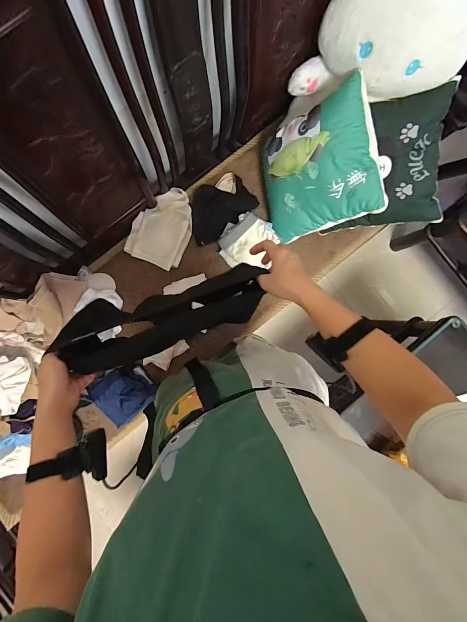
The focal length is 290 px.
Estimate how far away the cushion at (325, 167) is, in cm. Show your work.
Endpoints: (350, 73), (381, 213)
Real span ≈ 40.6 cm
Apparent span = √((381 - 350)² + (213 - 73)²) = 143 px
Distance = focal length × real span / apparent span = 290 × 40.6 / 143 = 82.3 cm
